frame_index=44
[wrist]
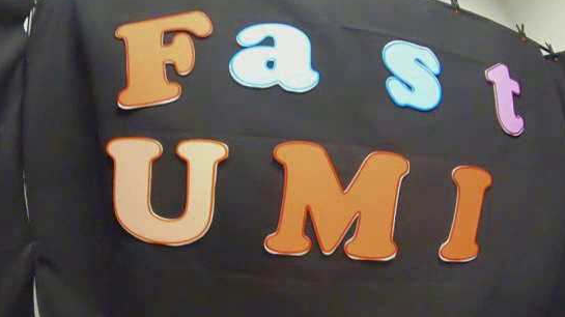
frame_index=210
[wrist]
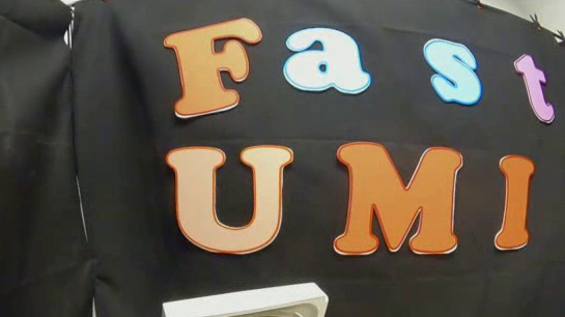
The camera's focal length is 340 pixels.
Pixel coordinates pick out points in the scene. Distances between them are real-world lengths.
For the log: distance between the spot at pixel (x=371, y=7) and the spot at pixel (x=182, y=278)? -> The distance of the spot at pixel (x=371, y=7) from the spot at pixel (x=182, y=278) is about 102.7 centimeters.
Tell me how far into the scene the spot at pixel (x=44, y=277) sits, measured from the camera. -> Looking through the camera, the spot at pixel (x=44, y=277) is about 57.4 centimeters away.
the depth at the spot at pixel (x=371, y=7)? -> The camera is separated from the spot at pixel (x=371, y=7) by 87.2 centimeters.
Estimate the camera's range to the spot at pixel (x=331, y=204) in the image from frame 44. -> The spot at pixel (x=331, y=204) in the image from frame 44 sits 78.6 centimeters from the camera.
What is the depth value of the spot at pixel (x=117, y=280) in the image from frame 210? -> The photo places the spot at pixel (x=117, y=280) in the image from frame 210 at a depth of 77.7 centimeters.
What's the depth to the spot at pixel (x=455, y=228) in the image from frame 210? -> Along the camera's viewing axis, the spot at pixel (x=455, y=228) in the image from frame 210 is 78.2 centimeters out.
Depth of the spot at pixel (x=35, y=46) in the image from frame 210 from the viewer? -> The photo places the spot at pixel (x=35, y=46) in the image from frame 210 at a depth of 67.0 centimeters.
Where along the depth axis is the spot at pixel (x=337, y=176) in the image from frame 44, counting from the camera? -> The spot at pixel (x=337, y=176) in the image from frame 44 has a depth from the camera of 79.6 centimeters.
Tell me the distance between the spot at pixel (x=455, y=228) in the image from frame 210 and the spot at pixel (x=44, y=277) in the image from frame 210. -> The spot at pixel (x=455, y=228) in the image from frame 210 and the spot at pixel (x=44, y=277) in the image from frame 210 are 105.1 centimeters apart.
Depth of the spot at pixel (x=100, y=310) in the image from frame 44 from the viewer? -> The distance from the camera to the spot at pixel (x=100, y=310) in the image from frame 44 is 76.2 centimeters.
